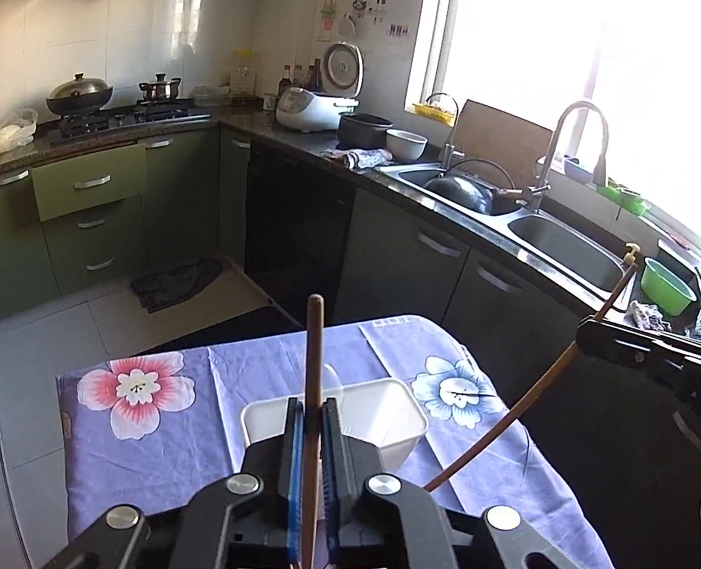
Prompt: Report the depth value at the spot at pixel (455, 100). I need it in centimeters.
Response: 141.7cm

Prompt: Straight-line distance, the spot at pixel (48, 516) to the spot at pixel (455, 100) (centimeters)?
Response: 209.9cm

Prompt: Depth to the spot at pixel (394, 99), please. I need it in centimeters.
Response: 156.5cm

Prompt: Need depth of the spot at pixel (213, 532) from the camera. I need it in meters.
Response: 0.057m

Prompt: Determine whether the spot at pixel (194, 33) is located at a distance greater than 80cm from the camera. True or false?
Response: true

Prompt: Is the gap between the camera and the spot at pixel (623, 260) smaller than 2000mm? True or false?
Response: true

